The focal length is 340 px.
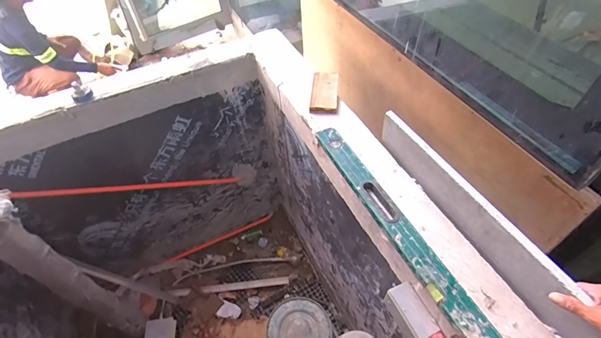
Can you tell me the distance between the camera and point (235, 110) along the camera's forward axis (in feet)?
4.82

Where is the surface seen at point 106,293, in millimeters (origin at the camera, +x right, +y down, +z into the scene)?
(-812, 519, 1440)

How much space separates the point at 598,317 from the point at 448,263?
245 mm

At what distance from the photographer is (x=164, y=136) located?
139.8 cm

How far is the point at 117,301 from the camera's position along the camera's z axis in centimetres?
151.5

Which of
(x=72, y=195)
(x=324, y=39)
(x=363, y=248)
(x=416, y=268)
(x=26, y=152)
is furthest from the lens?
(x=324, y=39)

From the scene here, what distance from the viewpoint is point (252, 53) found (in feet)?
4.25

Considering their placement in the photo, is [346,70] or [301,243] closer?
[346,70]

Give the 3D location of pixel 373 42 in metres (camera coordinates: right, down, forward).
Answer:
(0.257, -0.445, 1.210)

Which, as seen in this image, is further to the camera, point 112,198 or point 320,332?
point 112,198

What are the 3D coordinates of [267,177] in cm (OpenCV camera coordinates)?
(-18.2, 4.8, 190.9)

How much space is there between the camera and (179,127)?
4.601 feet

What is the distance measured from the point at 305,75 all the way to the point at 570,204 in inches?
31.61

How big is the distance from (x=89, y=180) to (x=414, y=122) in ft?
4.19

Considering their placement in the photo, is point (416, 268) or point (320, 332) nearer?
point (416, 268)

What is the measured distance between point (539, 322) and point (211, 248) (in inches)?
68.94

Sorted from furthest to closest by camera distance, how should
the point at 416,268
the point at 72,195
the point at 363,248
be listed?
the point at 72,195 → the point at 363,248 → the point at 416,268

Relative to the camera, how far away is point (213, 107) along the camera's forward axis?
141.5cm

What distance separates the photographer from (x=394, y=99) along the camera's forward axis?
4.053 ft

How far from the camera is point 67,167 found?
51.67 inches

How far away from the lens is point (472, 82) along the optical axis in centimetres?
76.5

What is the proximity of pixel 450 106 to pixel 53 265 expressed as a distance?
54.31 inches

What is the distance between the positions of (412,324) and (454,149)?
0.55m
